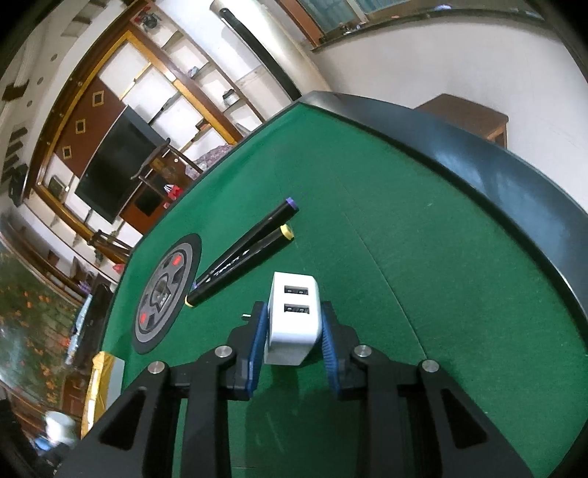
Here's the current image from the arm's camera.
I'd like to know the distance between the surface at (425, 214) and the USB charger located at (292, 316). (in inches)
4.4 inches

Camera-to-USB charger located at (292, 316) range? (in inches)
4.0 inches

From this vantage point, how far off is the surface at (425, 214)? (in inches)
5.3 inches

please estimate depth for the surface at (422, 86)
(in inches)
29.1 inches

